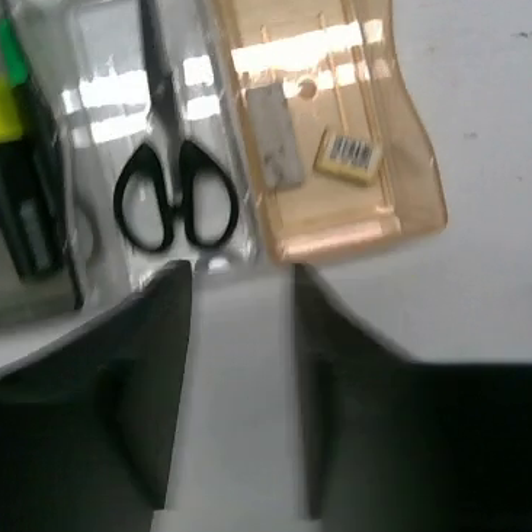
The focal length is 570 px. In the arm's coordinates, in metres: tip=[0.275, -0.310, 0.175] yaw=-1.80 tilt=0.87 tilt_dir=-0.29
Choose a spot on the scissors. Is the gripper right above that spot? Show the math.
Scissors: at (189, 162)
Going straight down, the gripper lands at: (233, 237)
Gap right in the image ≈ -0.021 m
Gap up in the image ≈ 0.039 m
Image right, in the arm's axes = (cos(yaw), sin(yaw)) = (cos(-1.80), sin(-1.80)) = (-0.227, -0.974)
Image up, in the arm's axes = (-sin(yaw), cos(yaw)) = (0.974, -0.227)
Move = gap right × image right + gap up × image up = -0.021 × (-0.227, -0.974) + 0.039 × (0.974, -0.227) = (0.043, 0.012) m
New position = tip + move = (0.275, -0.310) + (0.043, 0.012) = (0.318, -0.298) m
Length of the move = √(0.043² + 0.012²) = 0.045 m
Lined up (within 0.02 m)? 0.045 ≥ 0.02, so no
